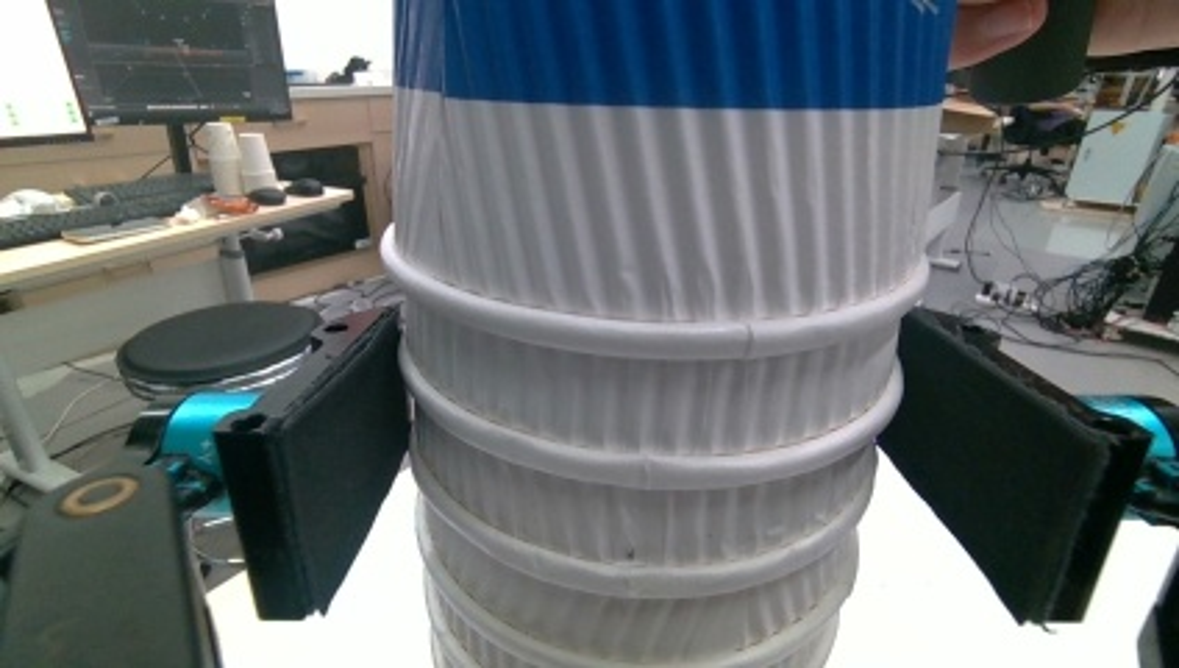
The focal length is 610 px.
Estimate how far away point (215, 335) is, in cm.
103.0
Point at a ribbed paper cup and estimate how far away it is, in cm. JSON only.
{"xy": [668, 151], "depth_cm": 5.5}
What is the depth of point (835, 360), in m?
0.07
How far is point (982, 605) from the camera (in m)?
0.40
